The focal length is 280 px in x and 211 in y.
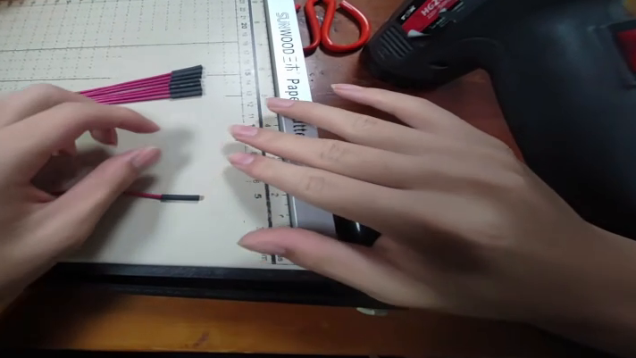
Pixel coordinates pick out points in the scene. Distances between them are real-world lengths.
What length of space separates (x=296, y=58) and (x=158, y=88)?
3.43 inches

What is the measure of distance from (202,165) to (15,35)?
19.0cm

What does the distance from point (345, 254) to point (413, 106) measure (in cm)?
8.6

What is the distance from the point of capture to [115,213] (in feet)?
0.41

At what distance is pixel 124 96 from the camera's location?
13.2 centimetres

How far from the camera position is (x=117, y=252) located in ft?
0.41

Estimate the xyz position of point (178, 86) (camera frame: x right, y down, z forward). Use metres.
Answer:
(-0.077, -0.070, 0.142)

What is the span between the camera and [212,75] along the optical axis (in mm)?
153

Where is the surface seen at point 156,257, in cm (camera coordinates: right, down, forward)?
(-7.6, 5.3, 13.2)

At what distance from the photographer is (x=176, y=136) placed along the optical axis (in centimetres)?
14.0

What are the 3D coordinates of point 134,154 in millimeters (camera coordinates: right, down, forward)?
(-79, -11, 108)

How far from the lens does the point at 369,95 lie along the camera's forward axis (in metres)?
0.15

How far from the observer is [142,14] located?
0.469 ft

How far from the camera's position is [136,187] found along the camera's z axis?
0.13m

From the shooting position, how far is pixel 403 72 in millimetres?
214

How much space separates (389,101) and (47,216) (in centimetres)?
15.7
